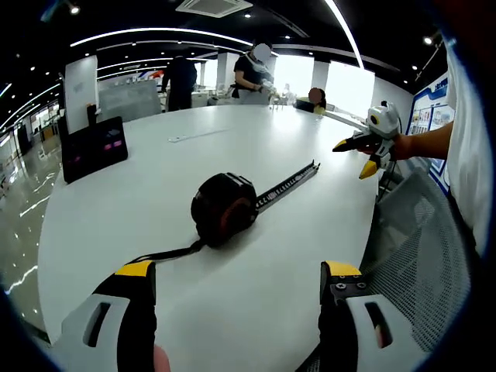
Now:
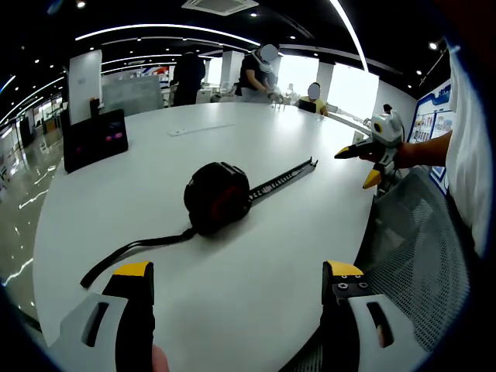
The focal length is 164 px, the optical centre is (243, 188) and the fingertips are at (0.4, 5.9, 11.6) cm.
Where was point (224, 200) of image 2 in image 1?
[232, 212]
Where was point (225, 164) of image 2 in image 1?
[231, 175]
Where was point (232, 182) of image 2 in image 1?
[240, 193]
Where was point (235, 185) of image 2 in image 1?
[244, 196]
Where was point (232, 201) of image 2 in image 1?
[240, 211]
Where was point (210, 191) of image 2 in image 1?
[218, 203]
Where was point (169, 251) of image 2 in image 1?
[178, 263]
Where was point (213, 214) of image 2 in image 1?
[222, 226]
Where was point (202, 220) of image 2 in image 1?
[211, 232]
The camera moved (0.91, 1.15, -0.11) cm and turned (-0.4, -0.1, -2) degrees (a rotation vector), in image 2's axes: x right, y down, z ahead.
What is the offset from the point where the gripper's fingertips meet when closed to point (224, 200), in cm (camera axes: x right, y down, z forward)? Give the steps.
Same point in image 1: (232, 212)
Lens distortion: small
Corrected for the turn = (232, 212) rotated by (0.4, 0.1, 2) degrees = (231, 210)
Shift in y = 210 - 200 = 10 px
Pixels from centre = 210 - 188 = 22 px
Depth = (focal length * move down - pixels from centre * move ahead) / shift = (164 * 1.15 - 22 * (-0.11)) / 10 = (188.6 - (-2.42)) / 10 = 191.02 / 10 = 19.1 cm
Right of the camera = (x - centre x) * depth / focal length = (224 - 243) * 19.1 / 164 = -2.2 cm
Down from the camera = (y - centre y) * depth / focal length = (200 - 188) * 19.1 / 164 = 1.4 cm
From the fingertips = (right, down, depth) - fingertips = (-2.2, 1.4, 19.1) - (0.4, 5.9, 11.6) = (-2.6, -4.5, 7.5) cm
Between the fingers? no
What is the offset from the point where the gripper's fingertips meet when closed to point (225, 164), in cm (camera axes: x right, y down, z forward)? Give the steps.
Same point in image 1: (231, 175)
Lens distortion: small
Corrected for the turn = (231, 175) rotated by (0.4, 0.1, 2) degrees = (232, 173)
Shift in y = 173 - 164 = 9 px, too small to triangulate
Depth by eye ≈ 20.0 cm
Right of the camera = (x - centre x) * depth / focal length = (225 - 243) * 20.0 / 164 = -2.2 cm
Down from the camera = (y - centre y) * depth / focal length = (164 - 188) * 20.0 / 164 = -2.9 cm
From the fingertips = (right, down, depth) - fingertips = (-2.2, -2.9, 20.0) - (0.4, 5.9, 11.6) = (-2.6, -8.8, 8.4) cm
Between the fingers? no
